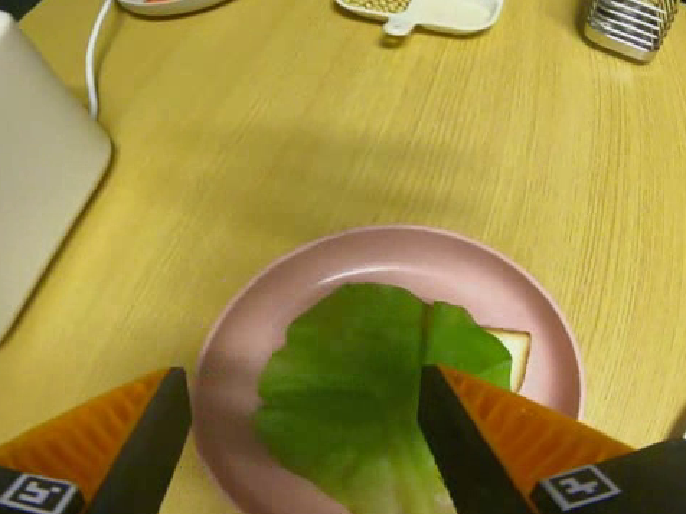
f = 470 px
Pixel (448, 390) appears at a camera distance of 139 mm.
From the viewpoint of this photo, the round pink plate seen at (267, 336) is 255 mm away.
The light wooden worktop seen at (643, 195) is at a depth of 283 mm.
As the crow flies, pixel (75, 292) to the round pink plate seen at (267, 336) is 147 mm.
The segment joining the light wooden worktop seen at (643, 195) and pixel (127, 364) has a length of 366 mm.
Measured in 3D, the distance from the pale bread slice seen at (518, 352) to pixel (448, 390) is 105 mm.
